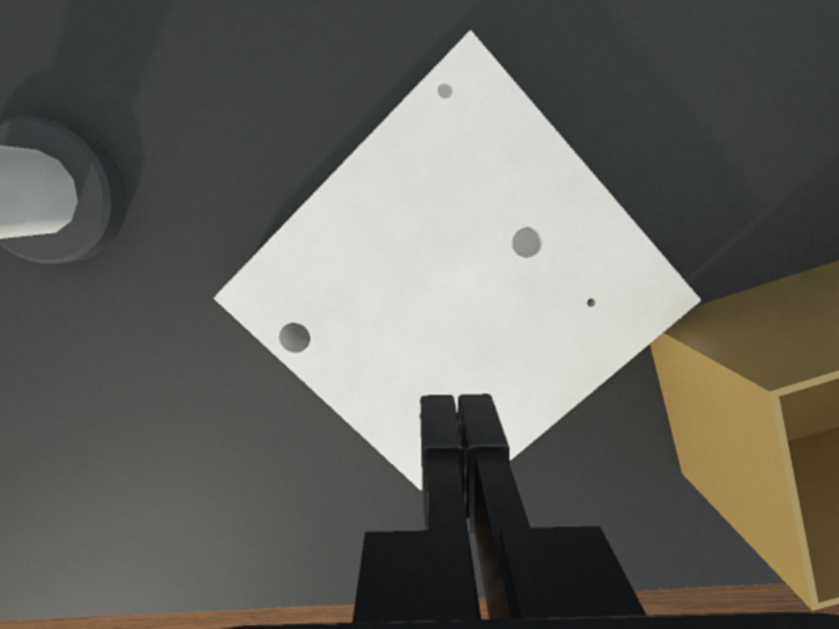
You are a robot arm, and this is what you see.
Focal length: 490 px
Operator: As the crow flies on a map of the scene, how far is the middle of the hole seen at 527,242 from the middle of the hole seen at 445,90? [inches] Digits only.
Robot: 4
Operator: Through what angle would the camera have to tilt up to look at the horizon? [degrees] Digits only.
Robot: 77
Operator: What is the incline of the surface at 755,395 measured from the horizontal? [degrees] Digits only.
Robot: 90
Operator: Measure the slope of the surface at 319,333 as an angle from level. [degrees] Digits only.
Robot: 0
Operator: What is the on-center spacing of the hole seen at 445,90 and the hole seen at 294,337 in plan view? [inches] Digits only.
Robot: 7
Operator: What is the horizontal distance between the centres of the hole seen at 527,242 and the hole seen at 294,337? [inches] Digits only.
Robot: 6
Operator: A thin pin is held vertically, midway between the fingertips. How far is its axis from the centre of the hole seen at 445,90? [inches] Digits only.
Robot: 5
